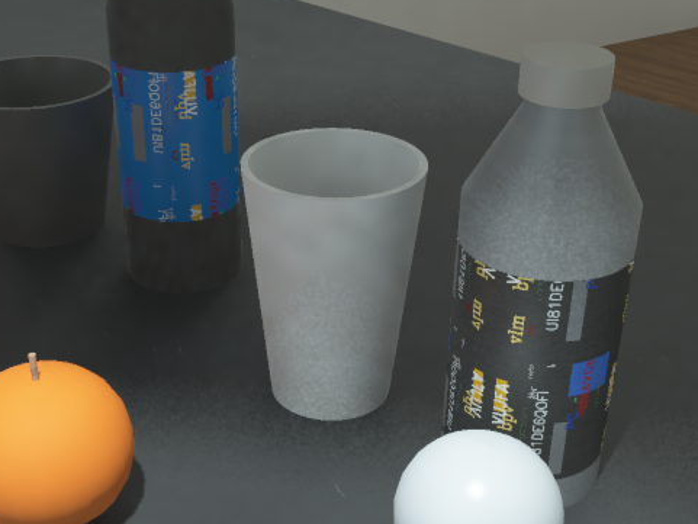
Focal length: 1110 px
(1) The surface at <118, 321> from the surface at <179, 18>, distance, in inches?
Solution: Around 5.8 inches, point to point.
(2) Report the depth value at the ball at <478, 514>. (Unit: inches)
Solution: The depth is 13.6 inches.
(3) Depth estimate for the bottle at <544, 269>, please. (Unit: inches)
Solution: The bottle at <544, 269> sits about 14.6 inches away.
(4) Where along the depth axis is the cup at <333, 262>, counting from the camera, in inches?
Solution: Depth: 16.7 inches.
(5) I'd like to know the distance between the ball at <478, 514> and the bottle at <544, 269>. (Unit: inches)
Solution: Roughly 3.3 inches.
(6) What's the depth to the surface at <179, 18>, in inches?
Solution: Roughly 19.6 inches.
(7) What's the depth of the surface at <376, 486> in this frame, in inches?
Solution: Roughly 16.9 inches.
